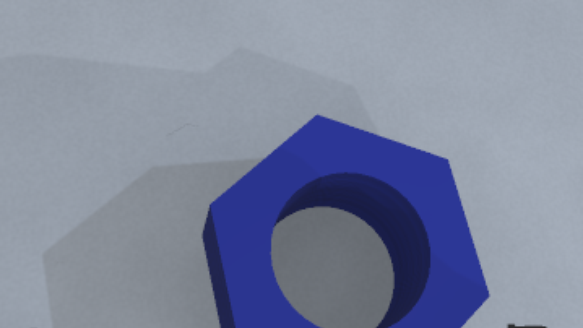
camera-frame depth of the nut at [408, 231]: 5.2 inches
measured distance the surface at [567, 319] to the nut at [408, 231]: 1.5 inches
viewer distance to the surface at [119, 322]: 5.3 inches
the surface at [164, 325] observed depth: 5.3 inches
